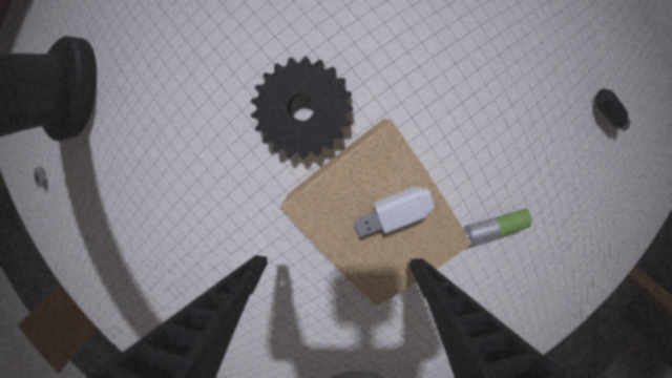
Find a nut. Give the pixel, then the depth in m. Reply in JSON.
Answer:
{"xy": [42, 176], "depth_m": 0.148}

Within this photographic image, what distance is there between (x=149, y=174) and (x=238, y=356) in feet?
0.611

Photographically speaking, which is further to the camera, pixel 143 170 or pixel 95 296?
pixel 95 296

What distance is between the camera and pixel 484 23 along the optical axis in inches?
4.69

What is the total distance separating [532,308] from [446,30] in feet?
0.837

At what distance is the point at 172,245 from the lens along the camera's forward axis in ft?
0.553

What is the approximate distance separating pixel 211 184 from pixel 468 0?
199 mm

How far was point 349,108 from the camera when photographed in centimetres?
12.9

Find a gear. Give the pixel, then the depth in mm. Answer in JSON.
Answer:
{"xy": [279, 107], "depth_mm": 129}

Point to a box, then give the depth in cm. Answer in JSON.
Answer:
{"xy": [356, 197], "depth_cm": 12.9}

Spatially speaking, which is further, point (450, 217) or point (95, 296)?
point (95, 296)

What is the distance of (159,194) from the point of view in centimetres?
15.6

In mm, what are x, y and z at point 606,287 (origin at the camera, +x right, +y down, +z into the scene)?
(349, 127, 187)

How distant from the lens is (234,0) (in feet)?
0.389

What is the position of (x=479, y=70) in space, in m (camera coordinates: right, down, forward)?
(0.086, -0.071, 0.129)

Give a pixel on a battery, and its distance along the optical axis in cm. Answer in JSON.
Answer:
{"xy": [498, 227], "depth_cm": 14.5}

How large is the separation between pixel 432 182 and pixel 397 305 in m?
0.106

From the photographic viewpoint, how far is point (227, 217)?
16.0 centimetres

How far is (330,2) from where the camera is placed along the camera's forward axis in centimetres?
12.0

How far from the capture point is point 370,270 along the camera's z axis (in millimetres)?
142

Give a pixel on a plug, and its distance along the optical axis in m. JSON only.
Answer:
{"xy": [396, 211], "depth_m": 0.119}
